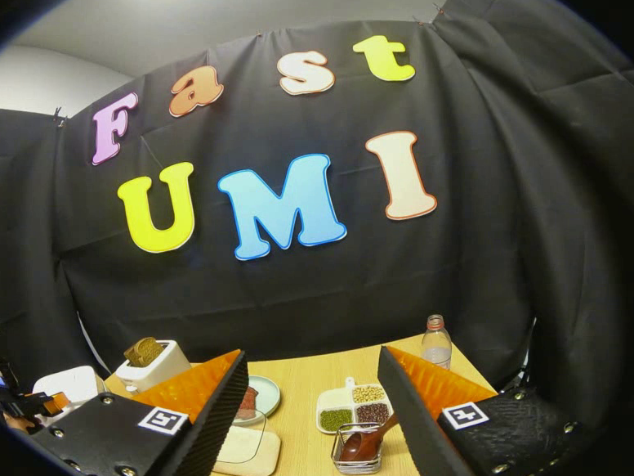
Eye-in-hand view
Input: The spot at (x=188, y=191) is how far from the camera, in centimeters? Roughly is fine.
Output: 75 cm.
Input: What distance separates the small bottle near (x=436, y=343) from the spot at (x=135, y=379), in centimeters? Roughly is fine.
Output: 66 cm.
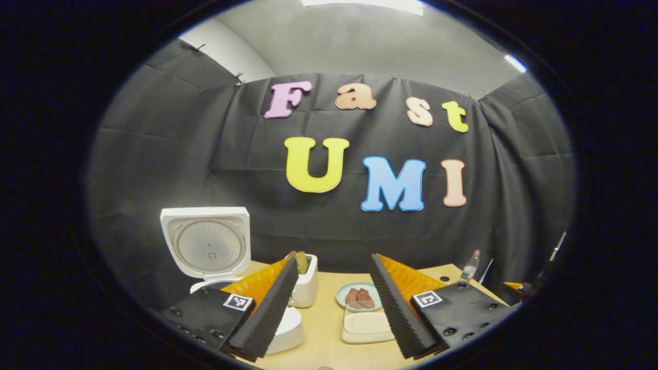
Input: The lid near (x=205, y=246) is how far from the camera, in centimeters? Roughly is fine.
Output: 34 cm.
Input: What distance separates the lid near (x=205, y=246) from the spot at (x=374, y=242), in centimeters? Roughly is fine.
Output: 79 cm.
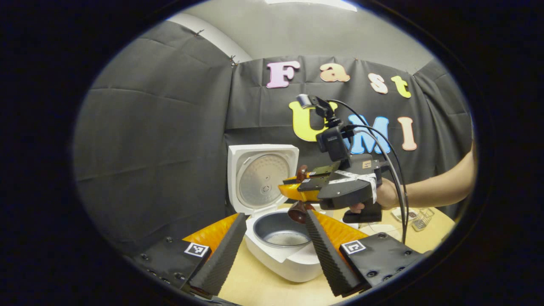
Input: The spot at (x=207, y=68) is how far from the camera, in centimeters? Roughly is fine.
Output: 77 cm.
Input: What distance separates the spot at (x=249, y=76) from the spot at (x=163, y=179), in centimeters? Roughly is fine.
Output: 114 cm.
